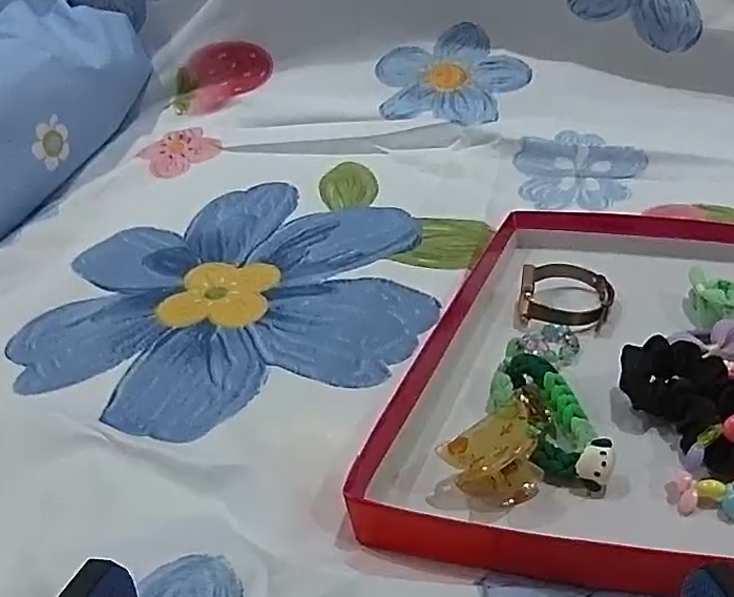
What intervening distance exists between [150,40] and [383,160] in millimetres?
349

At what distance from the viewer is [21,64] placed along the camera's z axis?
54.9cm

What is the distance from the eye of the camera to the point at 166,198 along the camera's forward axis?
543mm

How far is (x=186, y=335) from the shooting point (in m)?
0.386

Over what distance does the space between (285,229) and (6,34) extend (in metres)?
0.426

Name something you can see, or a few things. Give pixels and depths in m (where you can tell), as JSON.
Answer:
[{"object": "metal bangle", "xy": [563, 292]}, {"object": "shallow red tray", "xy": [612, 565], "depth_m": 0.198}]

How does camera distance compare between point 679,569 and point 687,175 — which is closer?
point 679,569

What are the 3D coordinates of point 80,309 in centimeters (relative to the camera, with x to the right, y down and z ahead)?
(-19.9, 0.3, 42.0)

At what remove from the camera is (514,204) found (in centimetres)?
50.4

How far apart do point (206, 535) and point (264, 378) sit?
0.103 metres

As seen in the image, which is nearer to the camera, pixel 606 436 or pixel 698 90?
pixel 606 436

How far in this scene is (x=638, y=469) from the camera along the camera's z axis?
259 mm

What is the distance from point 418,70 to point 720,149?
29.3cm

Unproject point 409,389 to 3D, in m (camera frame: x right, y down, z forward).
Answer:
(0.020, 0.042, 0.302)

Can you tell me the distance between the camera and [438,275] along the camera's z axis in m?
0.416

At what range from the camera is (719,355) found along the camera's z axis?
283 millimetres

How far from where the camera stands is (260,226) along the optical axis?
0.486 metres

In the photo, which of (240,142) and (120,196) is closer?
(120,196)
